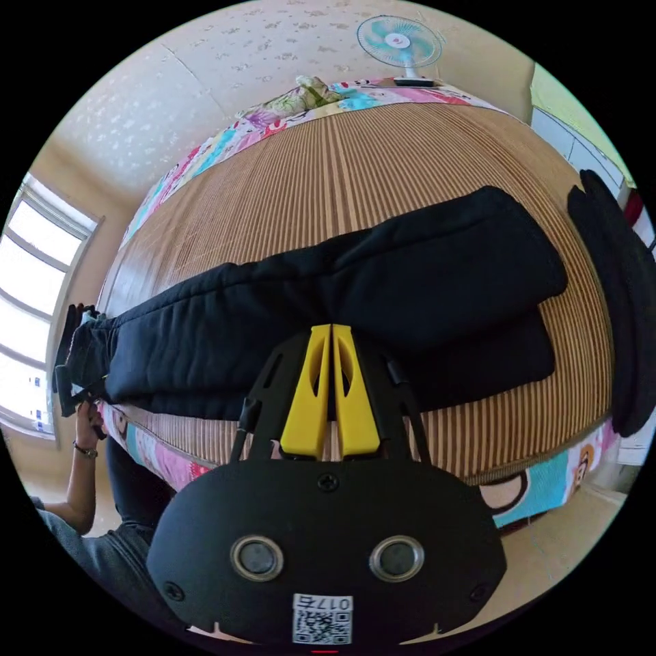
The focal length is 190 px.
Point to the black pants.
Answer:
(355,301)

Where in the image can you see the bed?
(540, 488)

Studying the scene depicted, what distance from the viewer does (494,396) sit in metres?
0.104

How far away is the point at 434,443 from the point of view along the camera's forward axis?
0.363 ft

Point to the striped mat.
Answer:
[355,178]

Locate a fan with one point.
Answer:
(400, 42)
